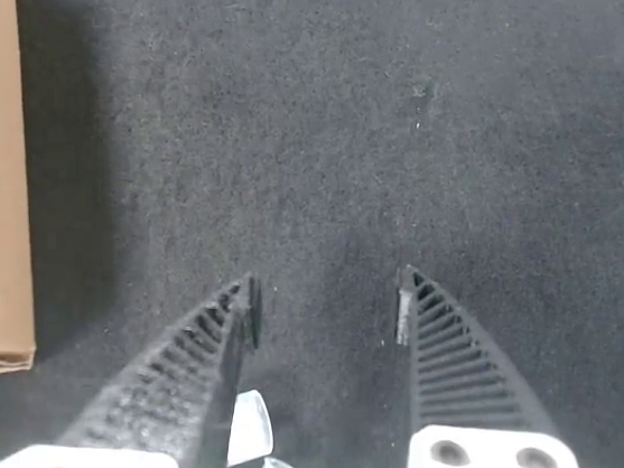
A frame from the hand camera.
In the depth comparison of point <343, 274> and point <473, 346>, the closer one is point <473, 346>.
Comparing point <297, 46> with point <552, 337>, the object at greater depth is point <297, 46>.
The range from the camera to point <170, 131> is 0.190 metres.
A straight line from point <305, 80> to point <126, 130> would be 0.070 metres long.
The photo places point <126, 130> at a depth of 0.190 metres.
